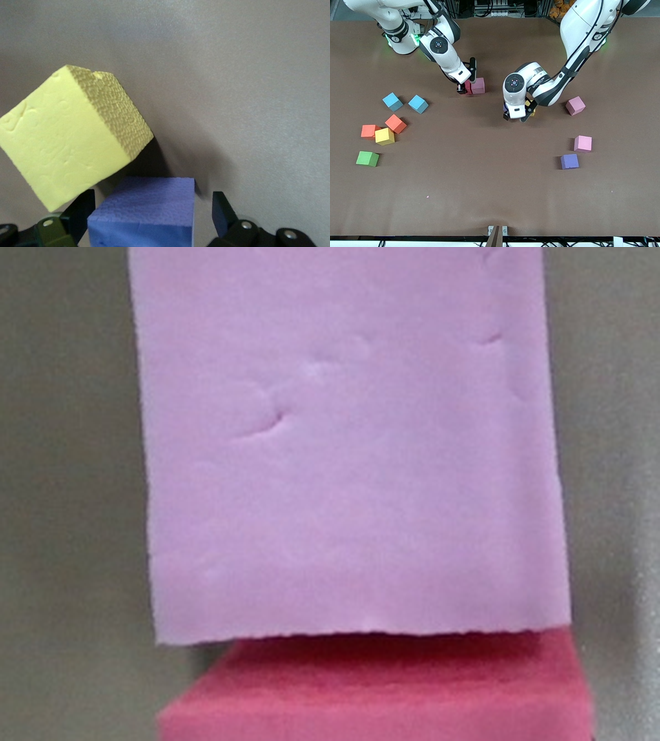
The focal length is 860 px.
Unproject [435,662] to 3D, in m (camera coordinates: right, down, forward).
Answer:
(0.016, 0.025, 0.127)

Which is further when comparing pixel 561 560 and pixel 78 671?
pixel 78 671

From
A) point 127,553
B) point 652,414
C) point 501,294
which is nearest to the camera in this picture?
point 501,294

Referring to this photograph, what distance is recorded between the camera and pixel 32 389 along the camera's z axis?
192 millimetres

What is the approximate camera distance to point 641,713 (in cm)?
16.9

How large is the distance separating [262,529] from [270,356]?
0.076 ft

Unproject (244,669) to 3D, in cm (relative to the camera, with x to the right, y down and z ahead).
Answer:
(-1.2, 2.6, 13.1)

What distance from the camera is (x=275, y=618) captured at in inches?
4.68

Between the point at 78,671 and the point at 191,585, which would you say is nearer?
the point at 191,585

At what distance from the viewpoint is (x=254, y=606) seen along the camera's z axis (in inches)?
4.70

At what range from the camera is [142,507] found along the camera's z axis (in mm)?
188

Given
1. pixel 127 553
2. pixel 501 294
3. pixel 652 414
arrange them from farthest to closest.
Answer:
pixel 127 553 > pixel 652 414 > pixel 501 294

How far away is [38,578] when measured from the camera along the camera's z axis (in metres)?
0.19

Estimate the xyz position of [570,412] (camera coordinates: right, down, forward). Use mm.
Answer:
(49, -17, 169)

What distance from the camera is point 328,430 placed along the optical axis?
0.12 meters

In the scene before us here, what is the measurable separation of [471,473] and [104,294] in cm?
10.7

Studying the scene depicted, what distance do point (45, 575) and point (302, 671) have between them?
0.09m

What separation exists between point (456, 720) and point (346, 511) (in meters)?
0.03

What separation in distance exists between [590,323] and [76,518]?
0.12 metres

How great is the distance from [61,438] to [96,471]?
11mm

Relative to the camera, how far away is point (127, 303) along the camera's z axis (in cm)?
18.7

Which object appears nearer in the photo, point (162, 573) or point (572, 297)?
point (162, 573)

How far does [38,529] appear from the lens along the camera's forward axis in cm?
19.3
